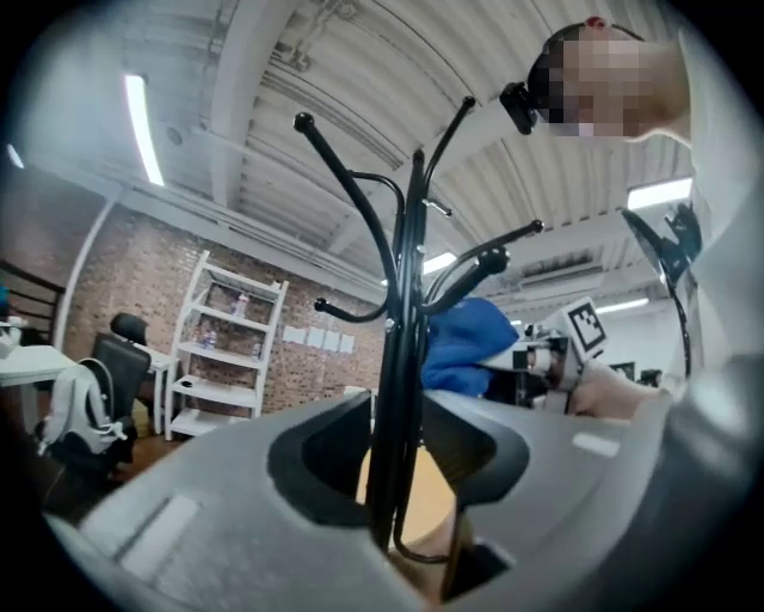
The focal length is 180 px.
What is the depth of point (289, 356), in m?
2.199
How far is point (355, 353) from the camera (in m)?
2.893
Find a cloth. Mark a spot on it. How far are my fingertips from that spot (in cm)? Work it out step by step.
Where the fingertips would meet: pixel (401, 385), depth ≈ 11.0 cm
Cloth: pixel (470, 332), depth ≈ 17.3 cm
Ahead = object depth - fingertip depth = 17.3 - 11.0 = 6.3 cm
Right of the fingertips ≈ 7.5 cm
Down from the fingertips ≈ -2.3 cm
Total distance = √(ahead² + right² + down²) = √(6.3² + 7.5² + (-2.3)²) = 10.1 cm
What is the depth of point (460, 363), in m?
0.165
